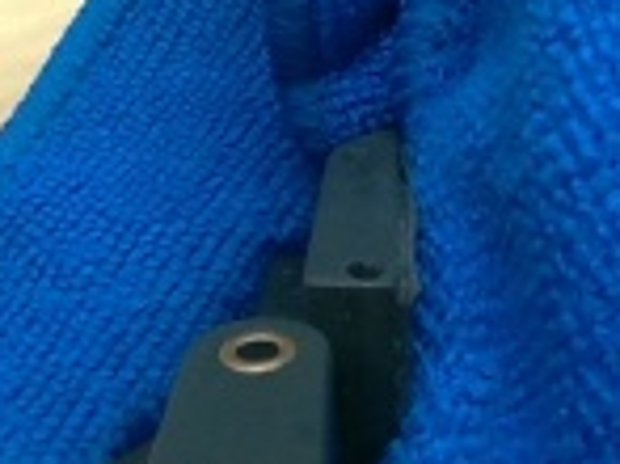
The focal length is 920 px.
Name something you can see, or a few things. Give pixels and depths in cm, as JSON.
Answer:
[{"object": "blue cloth", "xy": [563, 31], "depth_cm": 8.1}]

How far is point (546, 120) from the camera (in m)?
0.080

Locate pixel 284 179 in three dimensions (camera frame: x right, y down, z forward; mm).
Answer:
(-3, -7, 122)

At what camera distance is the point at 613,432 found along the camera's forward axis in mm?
74

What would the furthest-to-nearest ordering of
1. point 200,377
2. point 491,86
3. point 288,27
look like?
point 288,27 → point 491,86 → point 200,377

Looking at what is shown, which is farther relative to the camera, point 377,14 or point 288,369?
point 377,14

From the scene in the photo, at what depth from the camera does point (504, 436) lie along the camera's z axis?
79 millimetres

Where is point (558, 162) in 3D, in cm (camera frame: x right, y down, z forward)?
(2.2, -0.6, 7.9)

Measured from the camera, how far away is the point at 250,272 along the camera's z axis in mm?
117

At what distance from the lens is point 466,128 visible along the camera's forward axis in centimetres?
9.4

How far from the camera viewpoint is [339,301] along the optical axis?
0.258 feet

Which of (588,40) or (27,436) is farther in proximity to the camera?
(27,436)

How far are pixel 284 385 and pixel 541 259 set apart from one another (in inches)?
1.01

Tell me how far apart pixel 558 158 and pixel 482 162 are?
0.47 inches

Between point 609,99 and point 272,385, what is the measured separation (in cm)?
3.8

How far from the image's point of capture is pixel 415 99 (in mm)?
108

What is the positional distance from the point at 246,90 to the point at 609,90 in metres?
0.060

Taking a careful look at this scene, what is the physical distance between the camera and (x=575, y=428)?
7.6cm
